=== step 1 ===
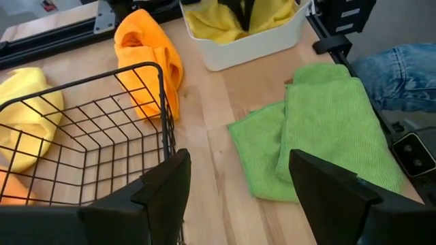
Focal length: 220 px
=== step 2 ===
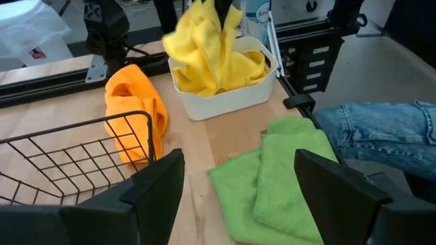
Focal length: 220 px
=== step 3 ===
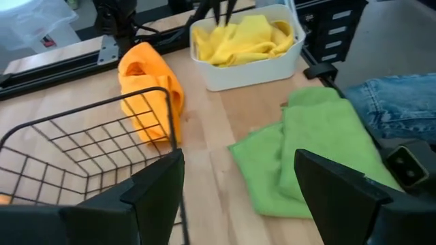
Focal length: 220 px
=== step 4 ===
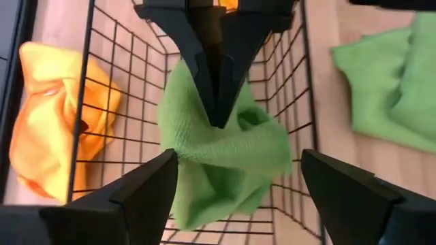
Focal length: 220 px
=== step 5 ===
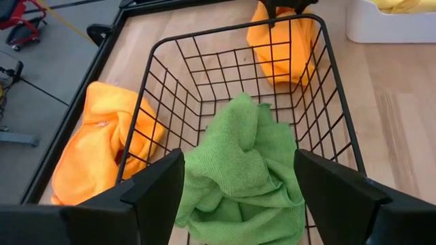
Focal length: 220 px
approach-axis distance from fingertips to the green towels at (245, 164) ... 9.9 centimetres
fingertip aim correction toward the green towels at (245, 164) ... 1.6 centimetres right and 5.7 centimetres down
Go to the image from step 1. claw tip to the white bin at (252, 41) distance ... 29.9 centimetres
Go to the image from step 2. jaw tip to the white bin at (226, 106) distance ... 32.8 centimetres
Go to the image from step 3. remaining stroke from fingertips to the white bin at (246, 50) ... 31.8 centimetres
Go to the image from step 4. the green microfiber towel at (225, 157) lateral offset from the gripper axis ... 0.7 centimetres left
